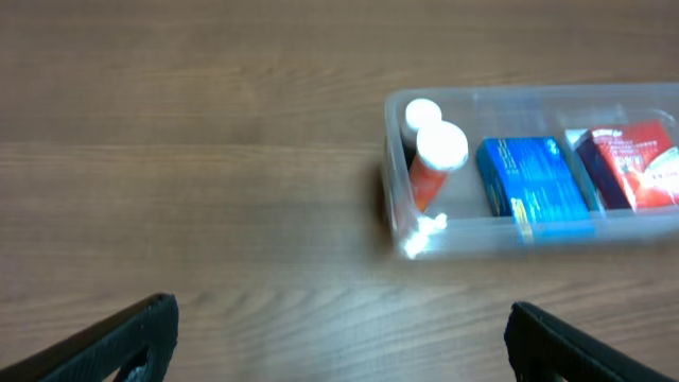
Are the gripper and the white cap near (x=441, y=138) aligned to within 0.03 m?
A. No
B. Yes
A
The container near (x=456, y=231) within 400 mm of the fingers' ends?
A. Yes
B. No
A
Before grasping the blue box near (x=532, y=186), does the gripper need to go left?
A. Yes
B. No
B
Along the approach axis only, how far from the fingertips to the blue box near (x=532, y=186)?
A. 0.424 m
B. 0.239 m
B
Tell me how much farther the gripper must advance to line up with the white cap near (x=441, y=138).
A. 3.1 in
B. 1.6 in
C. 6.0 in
C
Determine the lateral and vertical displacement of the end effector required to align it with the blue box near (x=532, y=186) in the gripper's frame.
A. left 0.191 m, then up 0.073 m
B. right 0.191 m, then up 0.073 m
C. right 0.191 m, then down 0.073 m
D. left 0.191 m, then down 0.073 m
C
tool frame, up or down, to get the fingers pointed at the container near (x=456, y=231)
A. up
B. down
B
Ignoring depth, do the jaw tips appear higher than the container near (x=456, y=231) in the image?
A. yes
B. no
B
